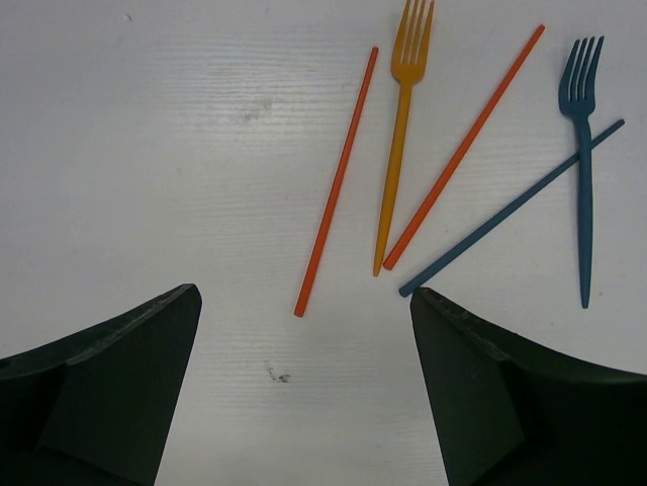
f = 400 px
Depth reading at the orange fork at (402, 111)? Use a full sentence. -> The range from the camera to the orange fork at (402, 111) is 26.0 centimetres.
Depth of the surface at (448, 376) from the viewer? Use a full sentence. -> The distance between the lens and the surface at (448, 376) is 10.9 centimetres.
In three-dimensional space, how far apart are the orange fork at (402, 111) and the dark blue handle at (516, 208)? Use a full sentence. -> The straight-line distance between the orange fork at (402, 111) and the dark blue handle at (516, 208) is 10.1 centimetres.
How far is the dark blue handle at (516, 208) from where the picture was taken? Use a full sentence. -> In camera coordinates, the dark blue handle at (516, 208) has a depth of 26.8 centimetres.
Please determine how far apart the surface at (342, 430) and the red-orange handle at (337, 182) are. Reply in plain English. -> Straight-line distance, the surface at (342, 430) to the red-orange handle at (337, 182): 18.1 centimetres.
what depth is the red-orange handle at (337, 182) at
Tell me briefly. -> The red-orange handle at (337, 182) sits 26.8 centimetres from the camera.
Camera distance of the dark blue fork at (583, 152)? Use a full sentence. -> The range from the camera to the dark blue fork at (583, 152) is 25.9 centimetres.
